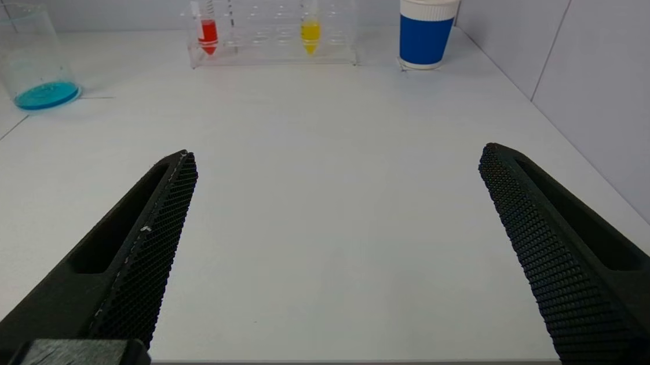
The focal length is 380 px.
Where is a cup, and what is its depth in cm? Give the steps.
Pixel: (428, 3)
Edges: (400, 28), (451, 28)
Apparent span = 451 - 400 = 51 px
Real span ≈ 6.3 cm
Distance = focal length · real span / apparent span = 380 · 6.3 / 51 = 46.9 cm
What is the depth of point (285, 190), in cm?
31.7
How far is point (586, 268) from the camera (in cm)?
7.5
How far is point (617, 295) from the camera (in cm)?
6.9
